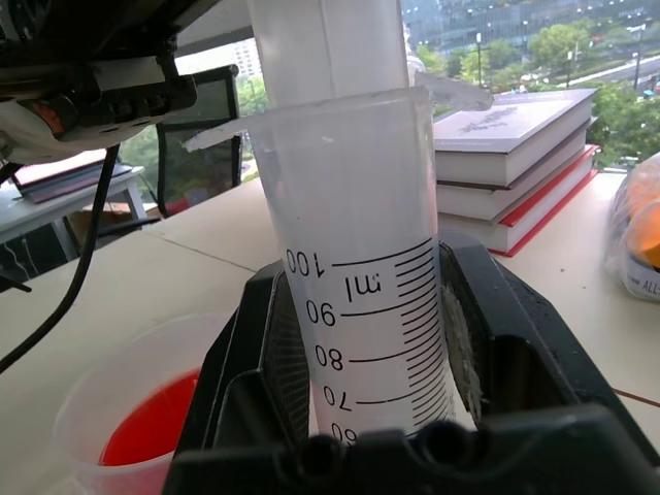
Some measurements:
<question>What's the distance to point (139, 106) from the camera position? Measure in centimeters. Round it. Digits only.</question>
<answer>14</answer>
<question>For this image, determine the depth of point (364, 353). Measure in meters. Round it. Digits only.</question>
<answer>0.08</answer>
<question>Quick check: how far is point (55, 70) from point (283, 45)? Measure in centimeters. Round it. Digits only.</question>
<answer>9</answer>
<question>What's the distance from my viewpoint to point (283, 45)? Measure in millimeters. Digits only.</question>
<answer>68</answer>
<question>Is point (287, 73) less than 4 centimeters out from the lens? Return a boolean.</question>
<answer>False</answer>
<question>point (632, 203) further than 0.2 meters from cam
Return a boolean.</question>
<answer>True</answer>
